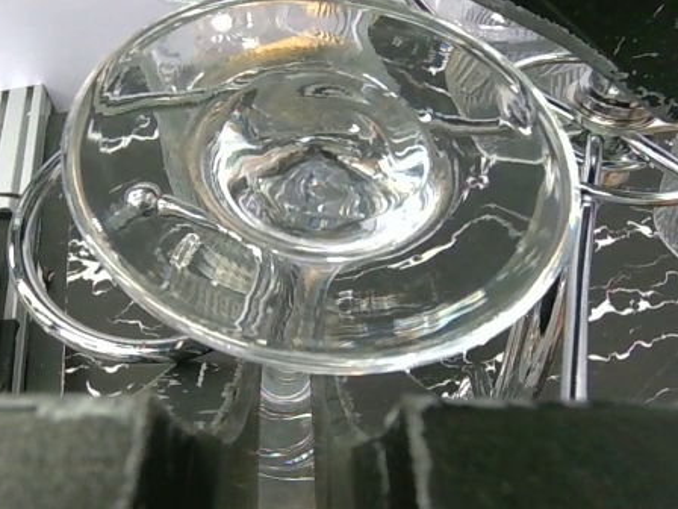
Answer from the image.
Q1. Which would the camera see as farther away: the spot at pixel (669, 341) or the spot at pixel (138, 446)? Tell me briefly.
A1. The spot at pixel (669, 341) sits farther back.

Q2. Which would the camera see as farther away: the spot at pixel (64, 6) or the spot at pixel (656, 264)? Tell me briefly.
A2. The spot at pixel (64, 6) sits farther back.

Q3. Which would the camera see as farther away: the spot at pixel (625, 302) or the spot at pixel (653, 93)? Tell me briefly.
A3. The spot at pixel (625, 302) sits farther back.

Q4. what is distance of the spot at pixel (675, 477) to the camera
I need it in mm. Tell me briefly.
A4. 34 mm.

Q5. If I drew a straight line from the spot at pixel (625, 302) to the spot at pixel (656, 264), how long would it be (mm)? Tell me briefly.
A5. Just about 53 mm.

